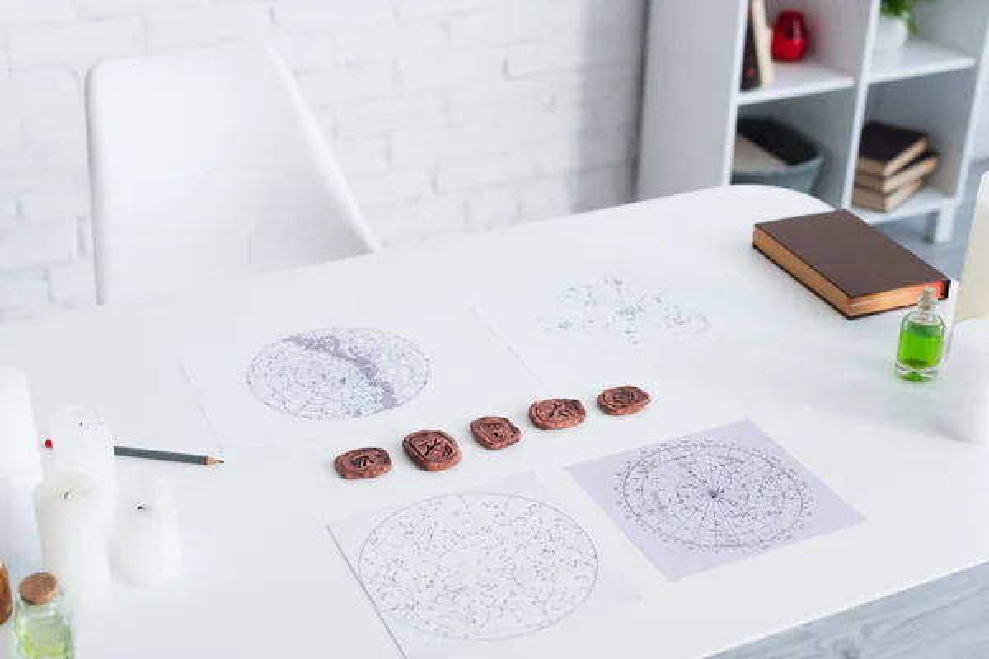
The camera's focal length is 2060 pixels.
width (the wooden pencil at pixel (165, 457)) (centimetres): 0.7
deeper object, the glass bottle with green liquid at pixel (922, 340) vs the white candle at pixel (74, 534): glass bottle with green liquid
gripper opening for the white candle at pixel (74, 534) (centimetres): 4.7
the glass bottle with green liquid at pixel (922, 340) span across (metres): 0.037
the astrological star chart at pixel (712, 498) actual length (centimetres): 22.8
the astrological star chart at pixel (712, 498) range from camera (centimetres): 160.1
